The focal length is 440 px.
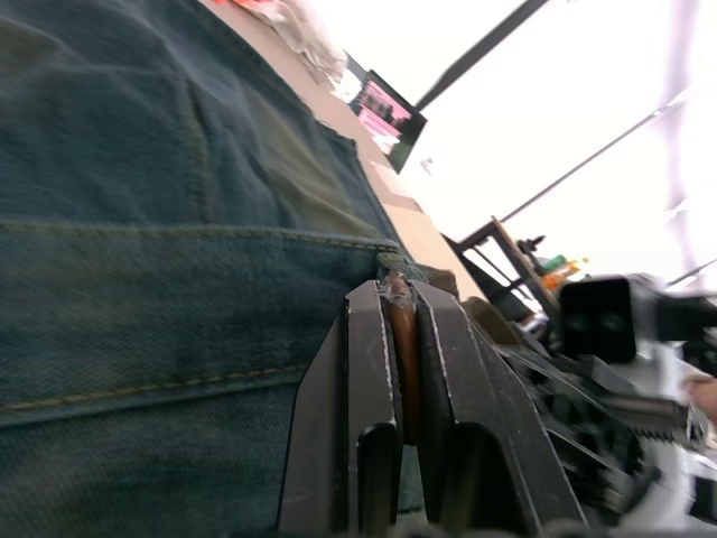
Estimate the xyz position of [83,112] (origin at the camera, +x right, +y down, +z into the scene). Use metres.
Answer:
(-0.106, -0.059, 0.171)

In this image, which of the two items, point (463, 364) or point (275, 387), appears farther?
point (275, 387)

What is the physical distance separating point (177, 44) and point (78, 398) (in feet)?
0.921

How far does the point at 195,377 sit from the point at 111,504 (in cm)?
2.9

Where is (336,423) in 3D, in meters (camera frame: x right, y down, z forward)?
(-0.003, 0.023, 0.062)

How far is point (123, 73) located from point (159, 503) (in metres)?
0.192

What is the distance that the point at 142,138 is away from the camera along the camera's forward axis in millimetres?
187

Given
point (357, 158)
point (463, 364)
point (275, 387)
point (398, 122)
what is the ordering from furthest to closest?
point (398, 122) → point (357, 158) → point (275, 387) → point (463, 364)

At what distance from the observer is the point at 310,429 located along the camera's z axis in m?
0.062

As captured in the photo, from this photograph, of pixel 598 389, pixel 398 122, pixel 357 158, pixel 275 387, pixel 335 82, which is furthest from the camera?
pixel 398 122

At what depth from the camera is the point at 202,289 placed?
116 millimetres

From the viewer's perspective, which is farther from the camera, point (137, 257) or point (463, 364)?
point (137, 257)

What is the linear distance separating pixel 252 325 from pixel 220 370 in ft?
0.047

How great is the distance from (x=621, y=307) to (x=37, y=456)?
22.1 centimetres

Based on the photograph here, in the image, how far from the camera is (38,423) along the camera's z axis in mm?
85

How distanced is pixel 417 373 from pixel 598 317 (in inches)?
6.85

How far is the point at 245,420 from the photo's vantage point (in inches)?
4.14

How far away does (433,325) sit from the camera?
0.246 feet

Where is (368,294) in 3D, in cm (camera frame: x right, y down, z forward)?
(0.3, 0.6, 8.6)

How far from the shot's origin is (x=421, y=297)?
8.5 centimetres

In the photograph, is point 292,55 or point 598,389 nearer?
point 598,389

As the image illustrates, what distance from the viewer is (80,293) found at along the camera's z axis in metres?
0.105

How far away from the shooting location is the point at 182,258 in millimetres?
123
